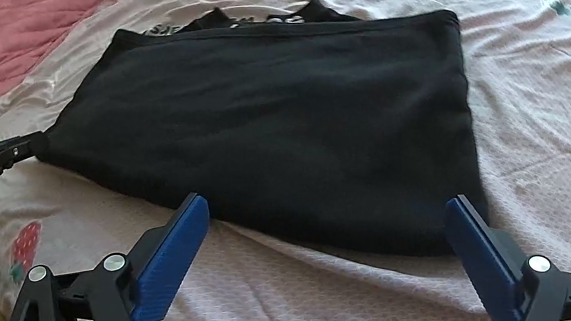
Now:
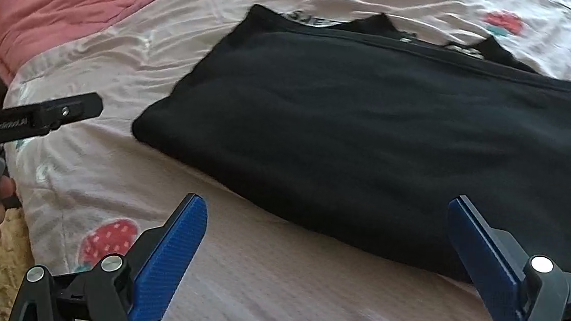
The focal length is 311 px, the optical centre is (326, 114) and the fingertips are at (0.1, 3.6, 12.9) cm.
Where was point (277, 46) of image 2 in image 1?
[129, 60]
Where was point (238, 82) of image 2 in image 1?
[96, 96]
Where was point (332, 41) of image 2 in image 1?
[170, 44]
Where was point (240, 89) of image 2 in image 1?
[95, 102]
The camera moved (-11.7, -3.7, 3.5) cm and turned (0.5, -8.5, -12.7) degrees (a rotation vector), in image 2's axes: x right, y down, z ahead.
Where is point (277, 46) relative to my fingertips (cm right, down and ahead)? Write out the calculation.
Same point in image 1: (129, 60)
Lens distortion: too large to triangulate
Depth ≈ 31.0 cm
Right of the camera ≈ -5.0 cm
Down from the camera ≈ -6.9 cm
Offset = (right, down, depth) - fingertips = (-5.0, -6.9, 31.0) - (0.1, 3.6, 12.9) = (-5.1, -10.5, 18.1) cm
Would the fingertips close on that exact spot? no
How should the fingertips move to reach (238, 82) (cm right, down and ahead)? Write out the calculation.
Same point in image 1: (96, 96)
Lens distortion: too large to triangulate
Depth ≈ 26.1 cm
Right of the camera ≈ -7.6 cm
Down from the camera ≈ -2.8 cm
Offset = (right, down, depth) - fingertips = (-7.6, -2.8, 26.1) - (0.1, 3.6, 12.9) = (-7.7, -6.4, 13.2) cm
Would the fingertips close on that exact spot? no
